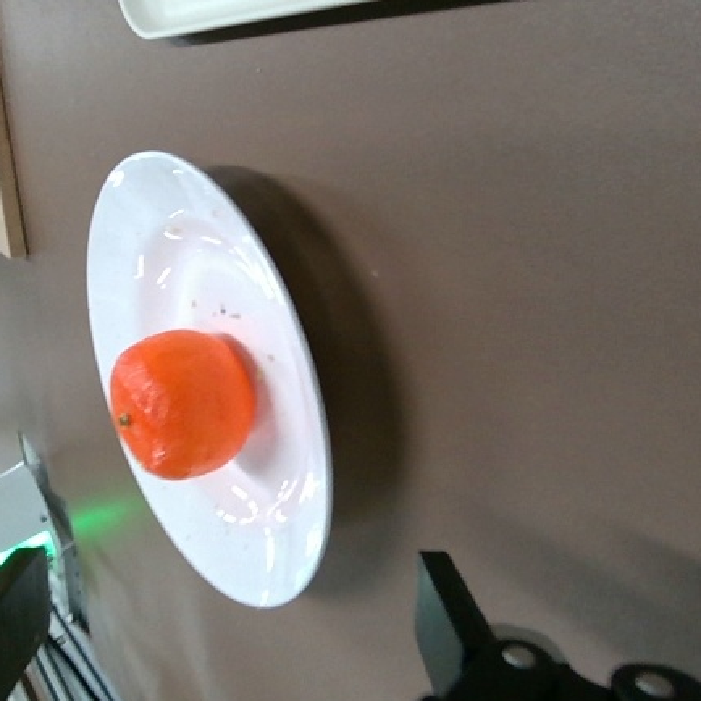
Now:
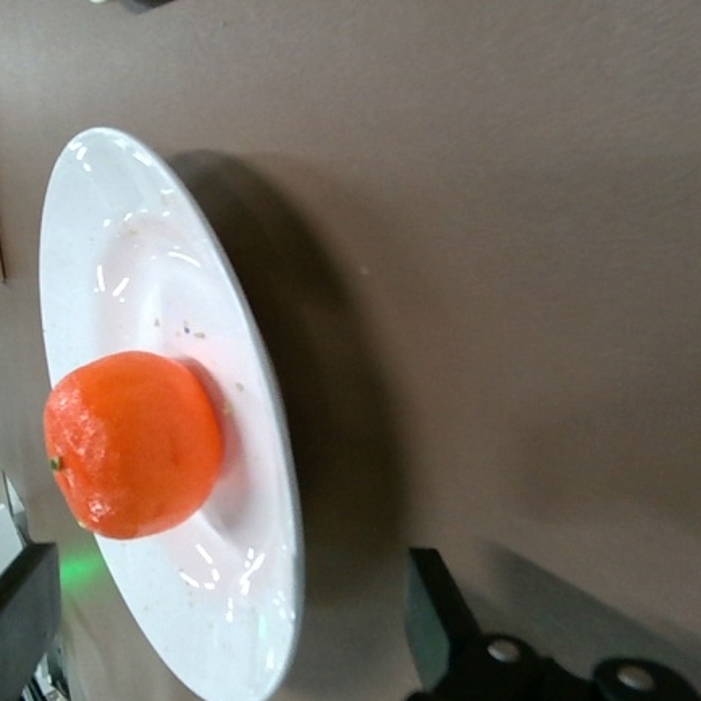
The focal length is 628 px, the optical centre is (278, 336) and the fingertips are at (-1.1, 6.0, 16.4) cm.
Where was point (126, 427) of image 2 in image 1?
[183, 391]
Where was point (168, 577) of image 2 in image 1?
[206, 512]
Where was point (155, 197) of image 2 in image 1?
[203, 206]
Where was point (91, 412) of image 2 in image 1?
[154, 380]
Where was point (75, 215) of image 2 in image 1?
[125, 214]
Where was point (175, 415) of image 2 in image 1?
[220, 381]
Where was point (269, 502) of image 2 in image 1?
[296, 449]
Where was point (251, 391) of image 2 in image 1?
[281, 361]
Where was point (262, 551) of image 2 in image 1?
[290, 487]
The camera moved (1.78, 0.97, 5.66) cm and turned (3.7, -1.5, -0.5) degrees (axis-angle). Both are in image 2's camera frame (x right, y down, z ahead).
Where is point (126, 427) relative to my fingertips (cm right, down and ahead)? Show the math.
Same point in image 1: (183, 391)
Lens distortion: small
With the camera's turn undone = (183, 391) rotated by (-3.7, 1.5, 0.5) degrees = (198, 431)
Shift in x = 198 − 126 = 72 px
Pixels from centre = 198 − 278 = -80 px
Depth = (focal length × move right − pixels from centre × move ahead) ÷ shift = (628 × 1.78 − (-80) × 5.66) ÷ 72 = (1117.84 − (-452.8)) ÷ 72 = 1570.64 ÷ 72 = 21.8 cm
Right of the camera = (x − centre x) × depth ÷ focal length = (126 − 278) × 21.8 ÷ 628 = -5.3 cm
Down from the camera = (y − centre y) × depth ÷ focal length = (427 − 336) × 21.8 ÷ 628 = 3.2 cm
From the fingertips = (right, down, depth) − fingertips = (-5.3, 3.2, 21.8) − (-1.1, 6.0, 16.4) = (-4.2, -2.8, 5.4) cm
Would closing now pinch that exact spot? no
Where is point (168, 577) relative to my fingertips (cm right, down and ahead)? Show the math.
Same point in image 1: (206, 512)
Lens distortion: small
With the camera's turn undone = (206, 512) rotated by (-3.7, 1.5, 0.5) degrees = (220, 555)
Shift in x = 220 − 168 = 52 px
Pixels from centre = 220 − 278 = -58 px
Depth = (focal length × move right − pixels from centre × move ahead) ÷ shift = (628 × 1.78 − (-58) × 5.66) ÷ 52 = (1117.84 − (-328.28)) ÷ 52 = 1446.12 ÷ 52 = 27.8 cm
Right of the camera = (x − centre x) × depth ÷ focal length = (168 − 278) × 27.8 ÷ 628 = -4.9 cm
Down from the camera = (y − centre y) × depth ÷ focal length = (577 − 336) × 27.8 ÷ 628 = 10.7 cm
From the fingertips = (right, down, depth) − fingertips = (-4.9, 10.7, 27.8) − (-1.1, 6.0, 16.4) = (-3.8, 4.7, 11.4) cm
Would closing now pinch that exact spot? no
